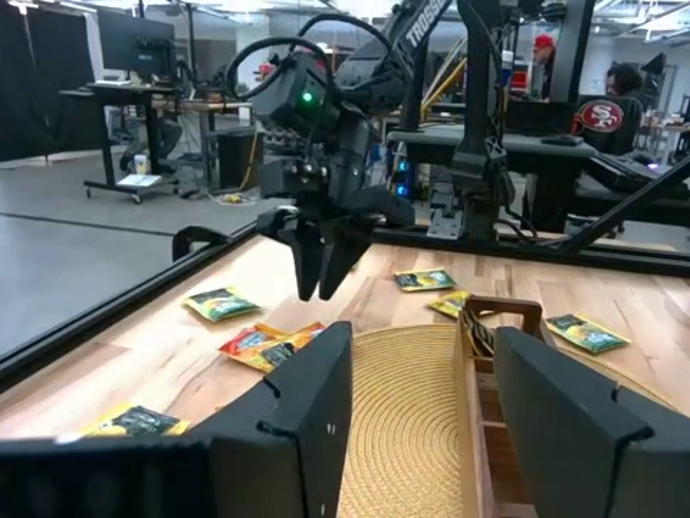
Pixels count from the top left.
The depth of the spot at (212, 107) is 3.67 meters.
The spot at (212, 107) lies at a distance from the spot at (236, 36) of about 0.93 meters.
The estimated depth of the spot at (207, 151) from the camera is 3.70 meters.
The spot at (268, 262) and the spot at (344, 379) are 0.56 meters apart.
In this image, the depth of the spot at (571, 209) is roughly 0.90 meters.
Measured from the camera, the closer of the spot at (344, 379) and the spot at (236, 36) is the spot at (344, 379).
